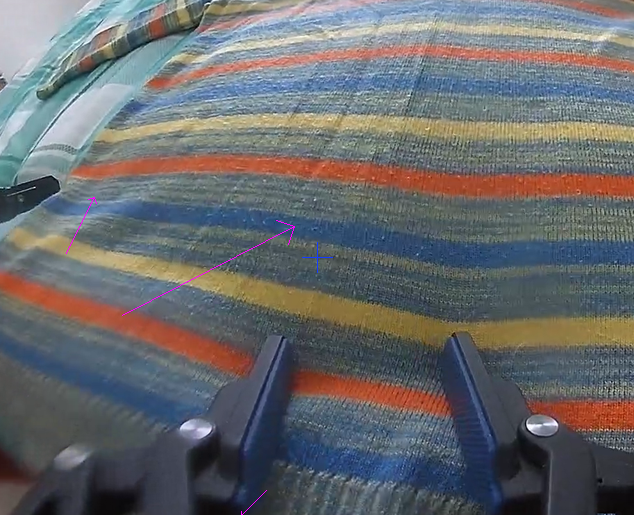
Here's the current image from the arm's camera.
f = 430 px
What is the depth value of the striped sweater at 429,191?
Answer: 13.4 centimetres
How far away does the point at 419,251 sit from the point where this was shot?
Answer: 12.2 centimetres
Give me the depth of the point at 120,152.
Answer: 20.3 centimetres
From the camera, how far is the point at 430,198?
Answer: 13.2 centimetres
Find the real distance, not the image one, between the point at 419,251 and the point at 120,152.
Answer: 16.5 centimetres
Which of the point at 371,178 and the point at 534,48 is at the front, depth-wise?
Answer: the point at 371,178
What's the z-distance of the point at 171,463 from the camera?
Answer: 6.9 centimetres
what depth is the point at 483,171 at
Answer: 13.3 centimetres
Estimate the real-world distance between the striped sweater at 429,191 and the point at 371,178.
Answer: 2.1 centimetres
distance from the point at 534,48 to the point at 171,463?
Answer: 21.1 centimetres
